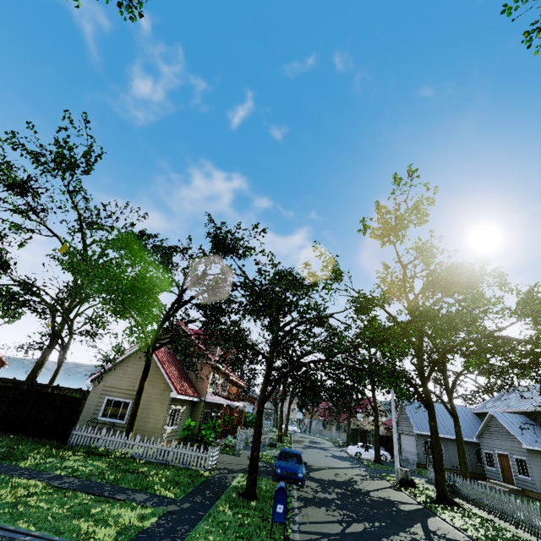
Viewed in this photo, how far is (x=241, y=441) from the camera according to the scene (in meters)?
22.3

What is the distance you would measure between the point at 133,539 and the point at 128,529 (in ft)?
1.77

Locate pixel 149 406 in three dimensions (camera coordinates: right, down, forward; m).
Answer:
(-8.37, 9.37, 18.67)

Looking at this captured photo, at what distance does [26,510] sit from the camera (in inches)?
293

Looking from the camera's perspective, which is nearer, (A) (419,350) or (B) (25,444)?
(B) (25,444)

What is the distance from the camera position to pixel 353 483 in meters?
17.2

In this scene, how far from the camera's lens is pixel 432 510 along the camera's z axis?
44.6 ft

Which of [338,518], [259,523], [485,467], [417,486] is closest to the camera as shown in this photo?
[259,523]

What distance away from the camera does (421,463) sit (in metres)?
27.7

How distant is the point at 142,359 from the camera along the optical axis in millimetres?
20219

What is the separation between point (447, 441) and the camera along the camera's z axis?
28.4 meters

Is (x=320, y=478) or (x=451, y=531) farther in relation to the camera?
(x=320, y=478)

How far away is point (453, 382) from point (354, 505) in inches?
560

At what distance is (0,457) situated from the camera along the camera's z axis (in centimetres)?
1112

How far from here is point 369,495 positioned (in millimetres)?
14828

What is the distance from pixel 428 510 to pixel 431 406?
5.44m

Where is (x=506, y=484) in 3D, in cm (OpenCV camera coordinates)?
(1964, 1781, 2248)

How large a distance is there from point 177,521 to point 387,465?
26.0 m

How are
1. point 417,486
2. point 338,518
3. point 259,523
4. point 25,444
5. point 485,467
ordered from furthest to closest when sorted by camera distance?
point 485,467 > point 417,486 > point 25,444 > point 338,518 > point 259,523

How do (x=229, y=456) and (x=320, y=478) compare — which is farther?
(x=229, y=456)

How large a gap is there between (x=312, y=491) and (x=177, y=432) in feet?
36.9

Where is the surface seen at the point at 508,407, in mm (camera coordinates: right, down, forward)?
(23655, 13571, 26891)

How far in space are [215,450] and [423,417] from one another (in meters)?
26.5
